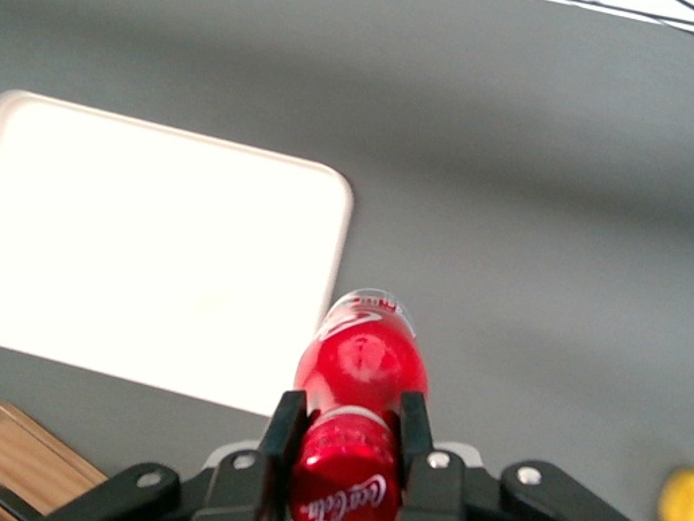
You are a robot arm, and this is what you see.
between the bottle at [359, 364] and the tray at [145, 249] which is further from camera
the tray

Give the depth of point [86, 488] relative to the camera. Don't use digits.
fifty-five centimetres

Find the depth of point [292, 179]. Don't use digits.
fifty-three centimetres

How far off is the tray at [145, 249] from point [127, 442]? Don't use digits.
twenty-one centimetres

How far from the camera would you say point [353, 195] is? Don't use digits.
fifty-two centimetres

